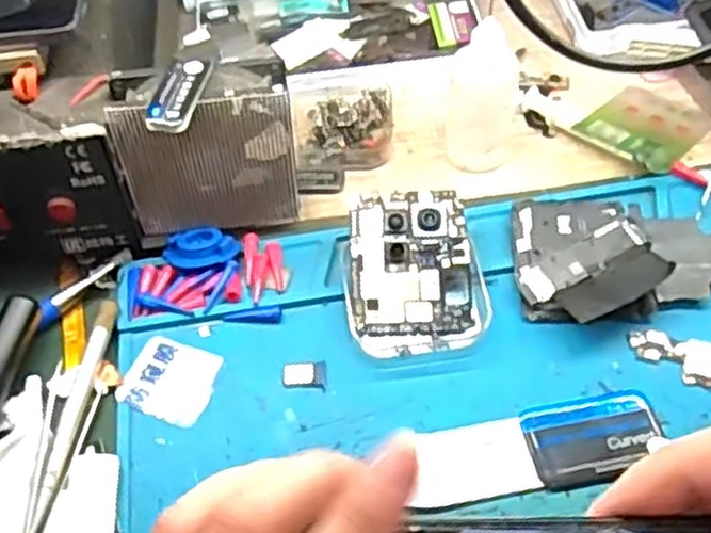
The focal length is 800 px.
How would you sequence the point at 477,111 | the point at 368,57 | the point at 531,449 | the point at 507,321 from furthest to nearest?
1. the point at 368,57
2. the point at 477,111
3. the point at 507,321
4. the point at 531,449

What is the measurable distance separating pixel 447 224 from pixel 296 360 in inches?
3.66

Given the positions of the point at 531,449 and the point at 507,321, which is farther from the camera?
the point at 507,321

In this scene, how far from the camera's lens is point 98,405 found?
34.4 cm

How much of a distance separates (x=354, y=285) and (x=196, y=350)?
0.256ft

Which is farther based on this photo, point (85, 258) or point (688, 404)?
point (85, 258)

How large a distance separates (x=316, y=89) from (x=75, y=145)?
0.17 m

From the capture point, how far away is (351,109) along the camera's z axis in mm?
434

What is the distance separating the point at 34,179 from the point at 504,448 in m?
0.23

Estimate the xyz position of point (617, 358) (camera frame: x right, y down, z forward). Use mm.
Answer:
(113, 40, 350)

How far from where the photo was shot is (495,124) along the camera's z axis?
0.41 metres

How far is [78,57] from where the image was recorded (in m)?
0.36

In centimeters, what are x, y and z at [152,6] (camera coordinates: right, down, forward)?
(-12.9, -16.5, 50.0)

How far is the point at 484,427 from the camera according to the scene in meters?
0.33

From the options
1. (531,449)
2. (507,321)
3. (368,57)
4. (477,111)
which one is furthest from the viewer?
(368,57)

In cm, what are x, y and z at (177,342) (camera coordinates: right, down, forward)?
(-8.2, 3.5, 36.3)

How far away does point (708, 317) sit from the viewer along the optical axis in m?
0.36

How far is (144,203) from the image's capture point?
379 mm

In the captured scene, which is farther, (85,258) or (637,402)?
(85,258)

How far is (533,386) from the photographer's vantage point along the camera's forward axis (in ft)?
1.13

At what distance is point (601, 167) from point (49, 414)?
299 mm

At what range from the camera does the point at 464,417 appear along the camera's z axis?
338 mm

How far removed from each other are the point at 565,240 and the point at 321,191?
0.416ft
